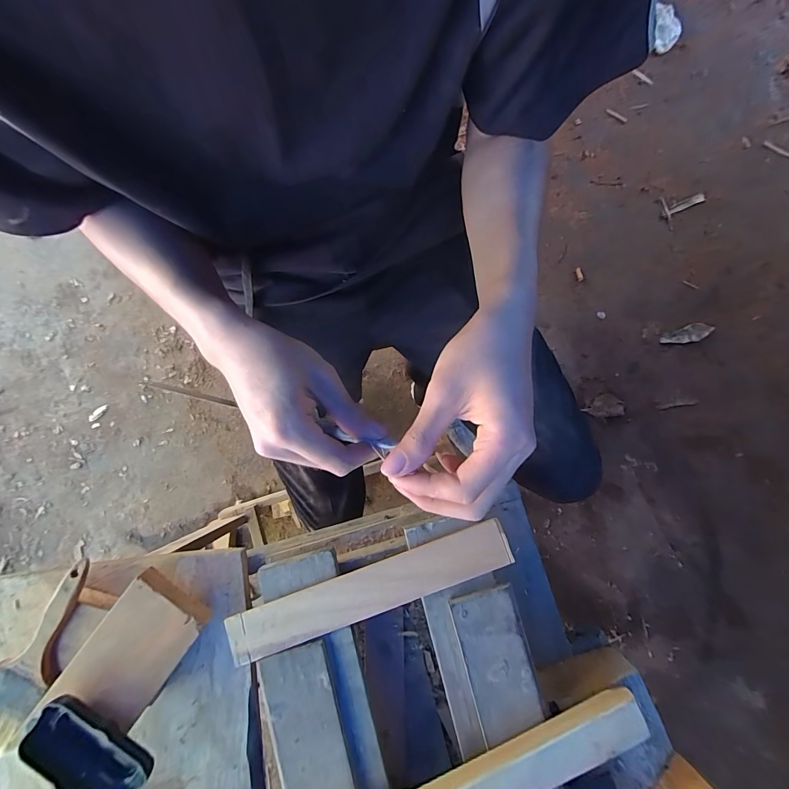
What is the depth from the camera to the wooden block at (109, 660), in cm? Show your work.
Edges: (148, 567), (31, 720)
Real size across the line of sight ≈ 18.7 cm
Apparent size = sqrt((148 - 31)^2 + (720 - 567)^2) = 193 px
Focal length ≈ 360 px
Distance = focal length * real size / apparent size = 360 * 18.7 / 193 = 34.9 cm
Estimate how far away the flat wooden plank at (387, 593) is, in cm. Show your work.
Edges: (230, 644), (506, 540)
Real size across the line of sight ≈ 30.2 cm
Apparent size = sqrt((506 - 230)^2 + (644 - 540)^2) = 295 px
Distance = focal length * real size / apparent size = 360 * 30.2 / 295 = 36.9 cm
